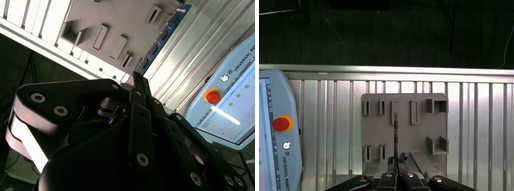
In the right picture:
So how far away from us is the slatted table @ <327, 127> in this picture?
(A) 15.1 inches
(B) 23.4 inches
A
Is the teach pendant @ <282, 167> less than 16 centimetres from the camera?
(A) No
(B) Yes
A
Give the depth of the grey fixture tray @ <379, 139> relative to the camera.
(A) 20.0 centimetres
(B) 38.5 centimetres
B
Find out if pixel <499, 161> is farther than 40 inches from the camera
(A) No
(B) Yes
A
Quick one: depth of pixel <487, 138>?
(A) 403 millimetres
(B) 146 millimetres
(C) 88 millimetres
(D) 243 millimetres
A
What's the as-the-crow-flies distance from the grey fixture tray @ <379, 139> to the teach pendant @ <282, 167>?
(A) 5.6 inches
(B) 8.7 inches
B
